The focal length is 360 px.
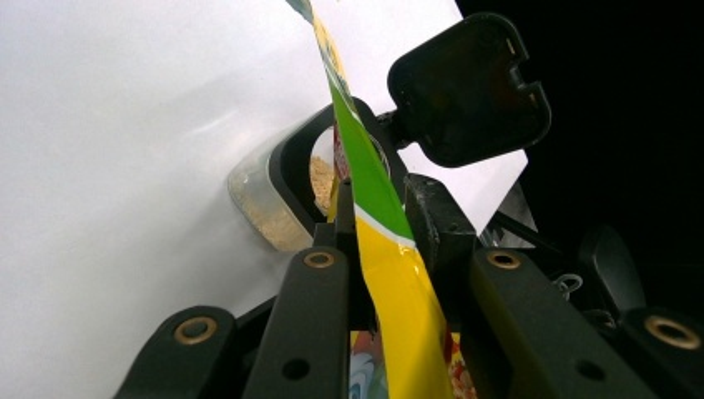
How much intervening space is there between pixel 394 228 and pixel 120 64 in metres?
0.209

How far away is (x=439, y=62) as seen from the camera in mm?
189

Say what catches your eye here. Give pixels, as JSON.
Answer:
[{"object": "clear container", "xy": [261, 206]}]

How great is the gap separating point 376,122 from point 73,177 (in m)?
0.167

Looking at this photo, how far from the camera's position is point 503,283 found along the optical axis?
6.8 cm

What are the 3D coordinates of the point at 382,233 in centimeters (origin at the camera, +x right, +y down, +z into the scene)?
(0.7, 0.8, 8.0)

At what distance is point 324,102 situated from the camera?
0.293m

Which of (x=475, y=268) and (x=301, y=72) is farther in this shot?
(x=301, y=72)

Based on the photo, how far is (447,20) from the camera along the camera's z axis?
1.306 ft

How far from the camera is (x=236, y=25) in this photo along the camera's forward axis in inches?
9.93

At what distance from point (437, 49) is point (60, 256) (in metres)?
0.221

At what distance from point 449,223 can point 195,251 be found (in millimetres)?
184

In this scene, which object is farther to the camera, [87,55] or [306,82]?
[306,82]

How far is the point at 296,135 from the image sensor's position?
0.598 feet

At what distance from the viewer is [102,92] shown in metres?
0.200

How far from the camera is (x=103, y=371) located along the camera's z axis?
189 millimetres

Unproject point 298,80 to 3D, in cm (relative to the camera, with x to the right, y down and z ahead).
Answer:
(-4.2, -9.2, 27.9)

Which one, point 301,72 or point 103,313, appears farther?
point 301,72
